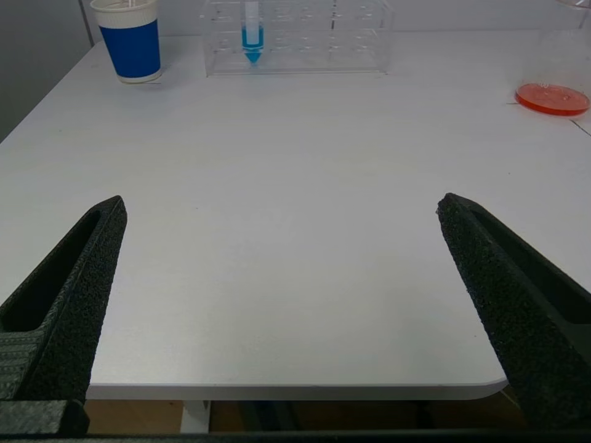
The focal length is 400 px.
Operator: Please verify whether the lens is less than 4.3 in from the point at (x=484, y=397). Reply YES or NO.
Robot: NO
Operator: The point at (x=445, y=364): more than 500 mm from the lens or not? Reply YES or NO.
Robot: NO
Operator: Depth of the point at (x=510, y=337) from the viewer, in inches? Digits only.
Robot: 3.6
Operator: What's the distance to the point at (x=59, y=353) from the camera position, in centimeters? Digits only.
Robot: 7.2
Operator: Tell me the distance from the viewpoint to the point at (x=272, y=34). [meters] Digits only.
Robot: 0.559
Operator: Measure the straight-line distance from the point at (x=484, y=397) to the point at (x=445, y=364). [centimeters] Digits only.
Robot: 2.5
